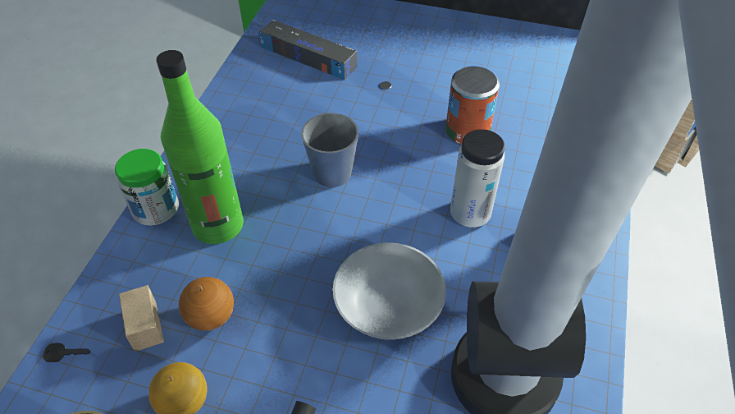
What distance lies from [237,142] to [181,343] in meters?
0.366

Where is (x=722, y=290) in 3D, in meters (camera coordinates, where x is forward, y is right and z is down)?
(0.221, 0.120, 0.028)

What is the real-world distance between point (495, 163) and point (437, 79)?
1.193 ft

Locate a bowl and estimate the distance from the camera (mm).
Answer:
(389,291), 888 mm

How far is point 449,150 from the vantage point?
106.2cm

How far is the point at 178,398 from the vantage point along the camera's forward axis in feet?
2.422

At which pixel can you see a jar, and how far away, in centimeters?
(146, 186), 90.3 centimeters

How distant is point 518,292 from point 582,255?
3.71 inches

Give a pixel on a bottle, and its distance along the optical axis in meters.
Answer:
(198, 157), 0.808 meters

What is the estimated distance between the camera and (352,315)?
85.0 centimetres

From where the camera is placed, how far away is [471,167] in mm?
864

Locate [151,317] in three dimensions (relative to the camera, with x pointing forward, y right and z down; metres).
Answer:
(0.819, -0.271, 0.138)

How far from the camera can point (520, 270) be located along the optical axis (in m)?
0.577

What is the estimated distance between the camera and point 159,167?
0.905 m

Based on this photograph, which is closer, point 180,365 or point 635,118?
point 635,118

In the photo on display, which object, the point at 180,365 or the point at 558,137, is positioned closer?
the point at 558,137

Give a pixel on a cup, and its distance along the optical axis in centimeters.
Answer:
[330,139], 101.9 centimeters

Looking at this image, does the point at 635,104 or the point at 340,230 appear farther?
the point at 340,230

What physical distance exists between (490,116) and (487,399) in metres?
0.460

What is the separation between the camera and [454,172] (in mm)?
1032

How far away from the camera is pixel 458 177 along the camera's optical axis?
89.9 centimetres
